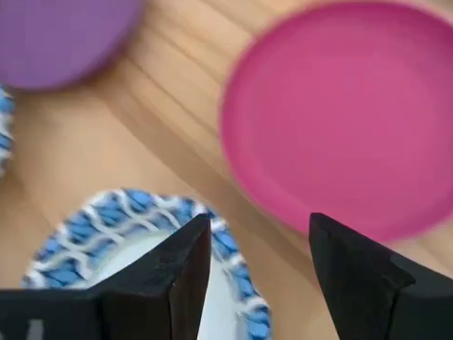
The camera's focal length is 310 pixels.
Operator check: the magenta plate at x=363, y=110 left or right of TCP?
[A] right [B] left
Answer: [A] right
What is the distance between the camera and the magenta plate at x=363, y=110?
[A] 247 millimetres [B] 109 millimetres [C] 164 millimetres
Answer: [A] 247 millimetres
